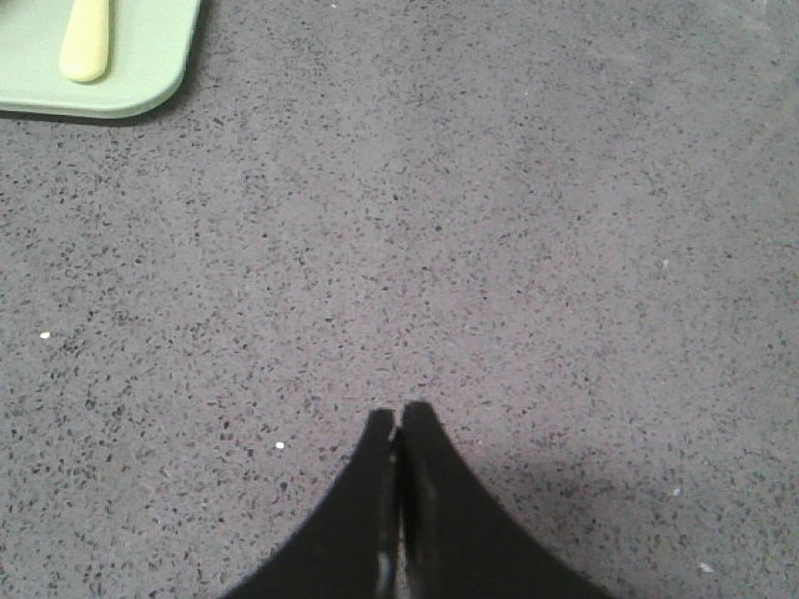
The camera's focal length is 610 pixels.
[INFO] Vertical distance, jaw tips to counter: 5.0 inches.
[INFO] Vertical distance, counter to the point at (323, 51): 0.0 inches.
